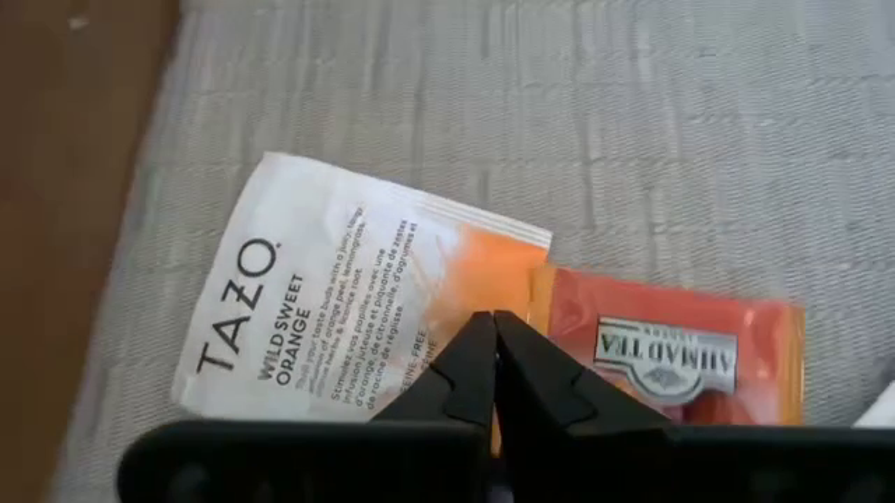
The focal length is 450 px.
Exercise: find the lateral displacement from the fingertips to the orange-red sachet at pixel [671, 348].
Close to 4.2 cm right.

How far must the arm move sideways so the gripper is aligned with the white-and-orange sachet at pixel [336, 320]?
Around 3.9 cm left.

